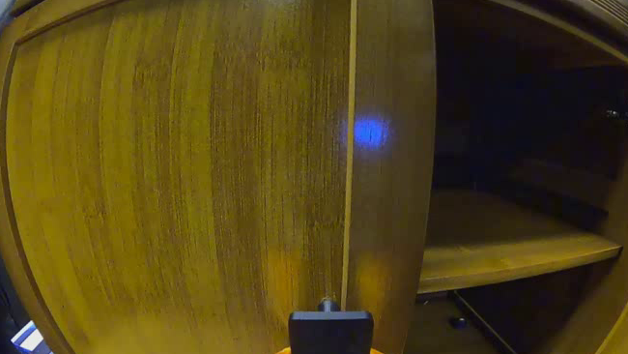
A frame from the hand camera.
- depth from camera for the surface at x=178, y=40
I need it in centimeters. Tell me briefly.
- The estimated depth of the surface at x=178, y=40 from the camera is 12.6 centimeters.
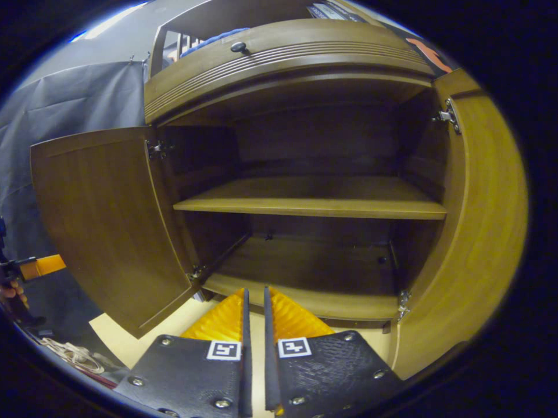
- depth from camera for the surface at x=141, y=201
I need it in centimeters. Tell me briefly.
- The estimated depth of the surface at x=141, y=201 from the camera is 27.7 centimeters.
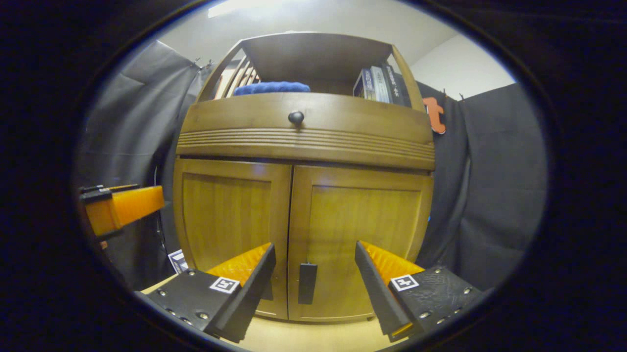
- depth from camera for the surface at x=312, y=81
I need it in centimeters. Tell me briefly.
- The estimated depth of the surface at x=312, y=81 from the camera is 58.2 centimeters.
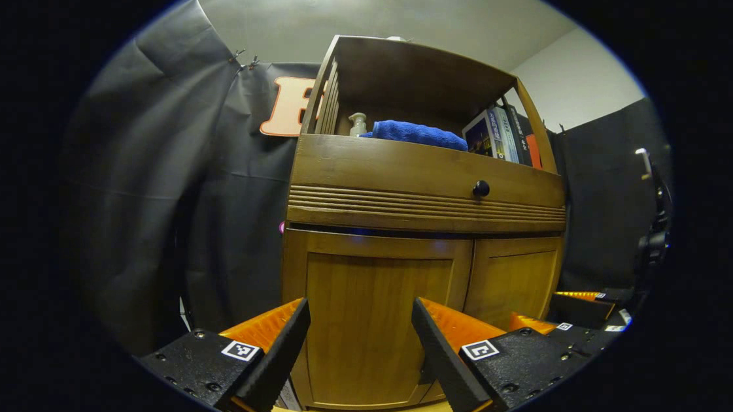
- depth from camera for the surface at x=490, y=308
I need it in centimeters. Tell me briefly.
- The estimated depth of the surface at x=490, y=308 from the camera is 28.6 centimeters.
